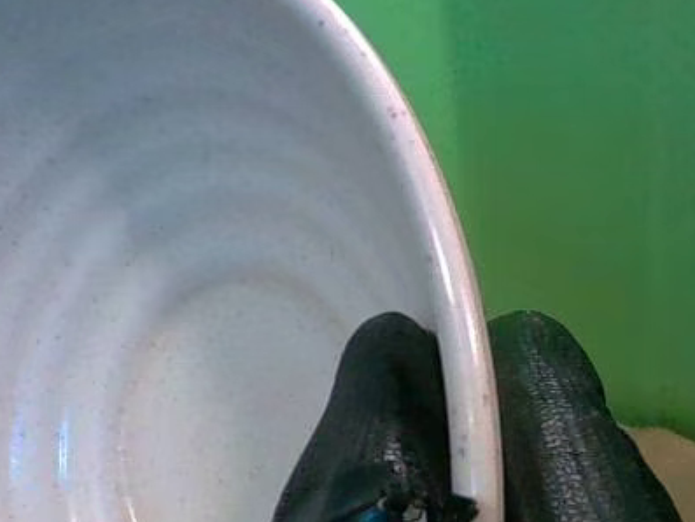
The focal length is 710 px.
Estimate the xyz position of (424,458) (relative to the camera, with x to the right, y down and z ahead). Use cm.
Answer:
(0.7, 1.8, 6.5)

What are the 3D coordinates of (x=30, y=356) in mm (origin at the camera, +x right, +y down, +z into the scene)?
(-68, 21, 157)

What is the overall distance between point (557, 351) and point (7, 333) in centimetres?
12.7

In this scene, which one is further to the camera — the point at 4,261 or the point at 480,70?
the point at 480,70

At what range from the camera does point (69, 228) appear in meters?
0.15

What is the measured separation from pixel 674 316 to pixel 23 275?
264 mm

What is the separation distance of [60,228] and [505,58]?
0.22m

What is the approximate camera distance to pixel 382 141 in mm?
74

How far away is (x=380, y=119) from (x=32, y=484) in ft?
0.41

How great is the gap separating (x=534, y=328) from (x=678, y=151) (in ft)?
0.77

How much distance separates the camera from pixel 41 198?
15.2 centimetres

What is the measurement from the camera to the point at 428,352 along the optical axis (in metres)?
0.08

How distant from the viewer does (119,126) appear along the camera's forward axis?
0.462ft

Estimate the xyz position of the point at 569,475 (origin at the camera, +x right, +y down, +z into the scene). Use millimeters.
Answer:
(20, 19, 62)

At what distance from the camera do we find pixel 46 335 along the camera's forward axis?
15.6 centimetres

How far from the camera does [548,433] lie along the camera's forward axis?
6.6 centimetres

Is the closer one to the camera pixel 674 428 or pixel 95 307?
pixel 95 307

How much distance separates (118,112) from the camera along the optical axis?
0.14m

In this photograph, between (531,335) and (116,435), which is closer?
(531,335)

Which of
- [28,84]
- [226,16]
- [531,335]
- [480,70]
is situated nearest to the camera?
[531,335]

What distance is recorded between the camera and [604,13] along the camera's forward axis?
0.27 meters

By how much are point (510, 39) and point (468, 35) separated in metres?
0.02

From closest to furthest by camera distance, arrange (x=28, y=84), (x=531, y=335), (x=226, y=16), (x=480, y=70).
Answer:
(x=531, y=335) → (x=226, y=16) → (x=28, y=84) → (x=480, y=70)
